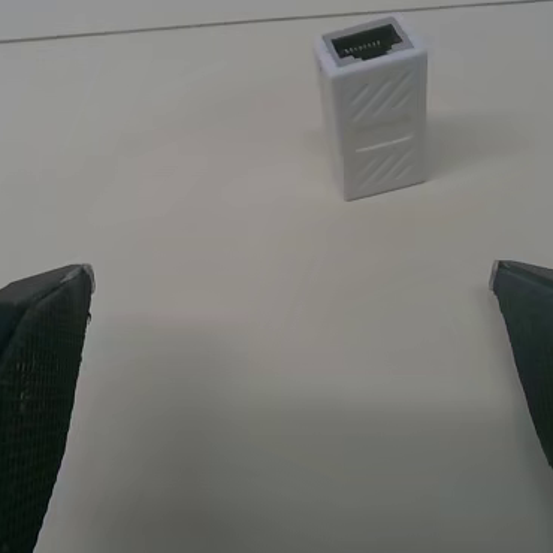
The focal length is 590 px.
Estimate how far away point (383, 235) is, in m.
0.139
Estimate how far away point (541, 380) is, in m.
0.083
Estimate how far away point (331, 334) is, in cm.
12.1
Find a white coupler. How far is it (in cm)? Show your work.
Position in the image: (375, 106)
Endpoints: (365, 23), (398, 188)
Size in the image = √((398 - 365)² + (188 - 23)²) = 168 px
Actual size ≈ 4.1 cm
Distance = focal length × actual size / size in the image = 590 × 4.1 / 168 = 14.4 cm
